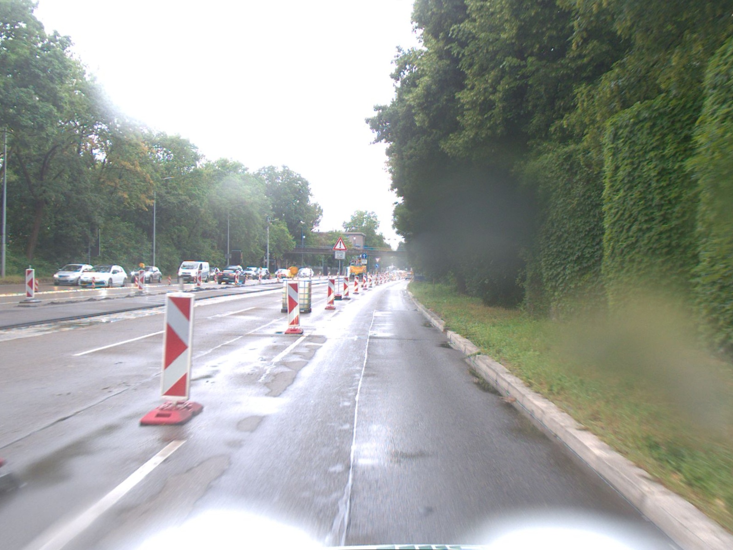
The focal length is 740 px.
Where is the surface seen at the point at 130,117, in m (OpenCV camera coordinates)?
(-18.05, -11.55, 57.40)

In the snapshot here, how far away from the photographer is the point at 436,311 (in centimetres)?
2551

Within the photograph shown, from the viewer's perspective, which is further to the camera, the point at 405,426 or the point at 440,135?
the point at 440,135

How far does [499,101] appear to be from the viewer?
21.3 meters

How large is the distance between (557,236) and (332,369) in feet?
29.1

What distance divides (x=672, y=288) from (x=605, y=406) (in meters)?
6.67

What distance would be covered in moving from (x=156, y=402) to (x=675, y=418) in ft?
17.0

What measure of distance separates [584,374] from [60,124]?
49.3 meters

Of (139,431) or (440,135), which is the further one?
(440,135)

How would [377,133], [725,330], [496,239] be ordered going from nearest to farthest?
[725,330] < [496,239] < [377,133]

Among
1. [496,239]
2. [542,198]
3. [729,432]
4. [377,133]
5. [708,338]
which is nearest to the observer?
[729,432]

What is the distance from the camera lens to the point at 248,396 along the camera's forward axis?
9.03 meters

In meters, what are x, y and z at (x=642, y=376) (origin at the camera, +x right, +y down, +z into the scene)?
(3.23, 1.13, 8.53)

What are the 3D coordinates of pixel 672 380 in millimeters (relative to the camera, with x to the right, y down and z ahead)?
(3507, 1155, 8357)

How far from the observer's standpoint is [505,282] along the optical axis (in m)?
27.1

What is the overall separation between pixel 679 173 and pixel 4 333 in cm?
1458

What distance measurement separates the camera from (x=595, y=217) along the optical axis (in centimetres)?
1753

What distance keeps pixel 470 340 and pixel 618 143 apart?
4833 mm

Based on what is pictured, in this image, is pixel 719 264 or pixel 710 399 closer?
pixel 710 399

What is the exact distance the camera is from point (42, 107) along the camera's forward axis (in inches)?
1630

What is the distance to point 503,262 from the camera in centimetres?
2648

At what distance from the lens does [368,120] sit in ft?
95.5

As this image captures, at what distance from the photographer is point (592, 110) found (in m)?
17.1
